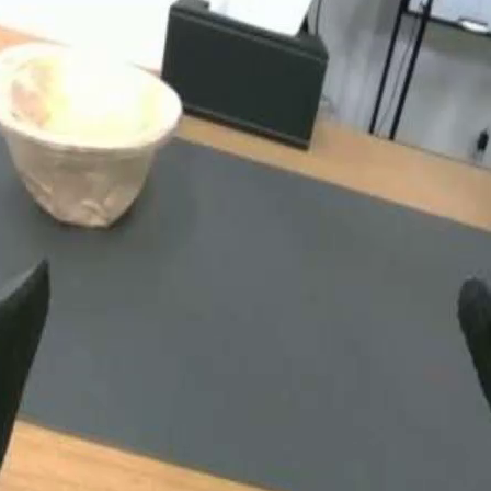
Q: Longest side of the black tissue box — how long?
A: 0.193 metres
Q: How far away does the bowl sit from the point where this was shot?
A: 0.469 metres
